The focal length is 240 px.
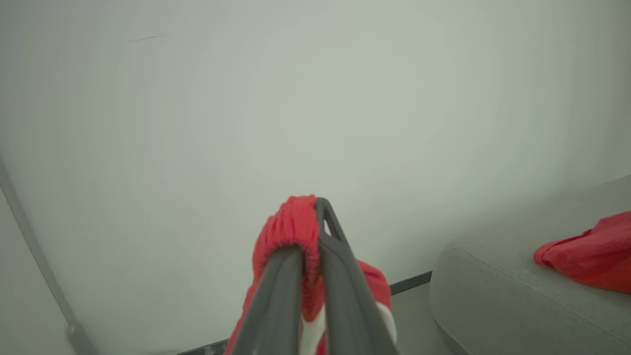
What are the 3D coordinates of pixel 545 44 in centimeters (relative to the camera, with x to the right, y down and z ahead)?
(84.1, -46.6, 83.6)

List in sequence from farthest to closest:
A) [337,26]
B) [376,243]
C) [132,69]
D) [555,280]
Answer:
[376,243], [337,26], [132,69], [555,280]

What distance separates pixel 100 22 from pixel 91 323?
738 mm

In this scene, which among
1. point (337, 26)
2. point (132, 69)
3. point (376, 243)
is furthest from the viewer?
point (376, 243)

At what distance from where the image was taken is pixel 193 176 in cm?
60.6

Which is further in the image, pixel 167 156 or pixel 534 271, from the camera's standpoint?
pixel 167 156

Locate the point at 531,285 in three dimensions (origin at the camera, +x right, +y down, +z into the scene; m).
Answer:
(0.390, 0.207, 0.419)

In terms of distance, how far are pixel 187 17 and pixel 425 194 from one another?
845 mm

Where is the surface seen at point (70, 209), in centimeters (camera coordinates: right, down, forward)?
(-57.6, 9.0, 53.9)

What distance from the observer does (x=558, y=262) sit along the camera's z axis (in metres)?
0.396

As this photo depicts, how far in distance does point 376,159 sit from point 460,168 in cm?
34.5

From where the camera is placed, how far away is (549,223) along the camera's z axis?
55.2cm

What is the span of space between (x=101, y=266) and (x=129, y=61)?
0.501 metres

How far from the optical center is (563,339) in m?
0.351

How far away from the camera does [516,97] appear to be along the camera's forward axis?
856mm

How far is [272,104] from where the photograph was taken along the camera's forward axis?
619 millimetres

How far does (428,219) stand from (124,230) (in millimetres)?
922

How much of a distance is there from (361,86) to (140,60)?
53.8 centimetres

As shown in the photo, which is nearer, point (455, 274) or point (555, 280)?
point (555, 280)

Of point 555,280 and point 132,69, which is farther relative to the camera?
point 132,69

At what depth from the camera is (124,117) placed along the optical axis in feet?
1.755

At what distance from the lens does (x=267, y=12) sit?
567mm

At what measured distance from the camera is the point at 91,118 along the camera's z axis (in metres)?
0.517
